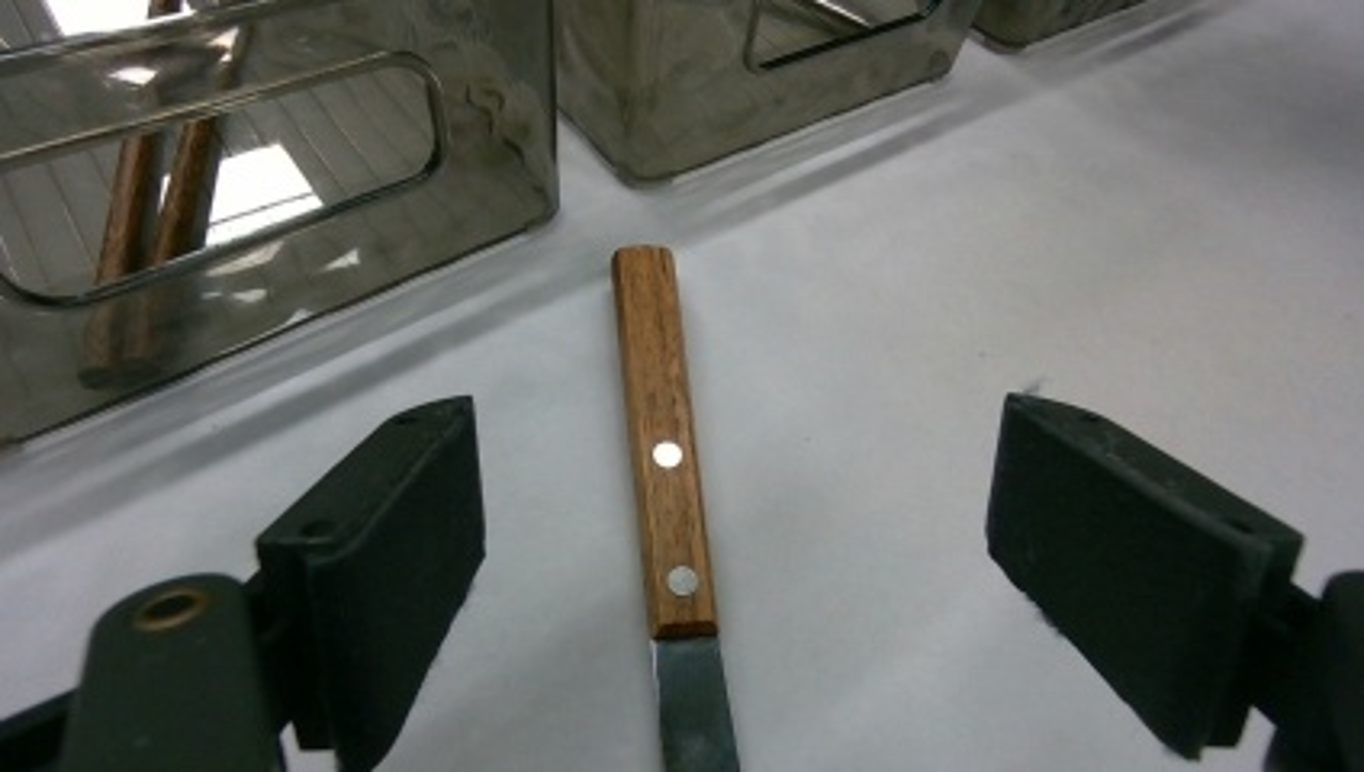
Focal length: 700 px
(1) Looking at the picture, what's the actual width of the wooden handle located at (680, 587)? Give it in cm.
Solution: approx. 1.3 cm
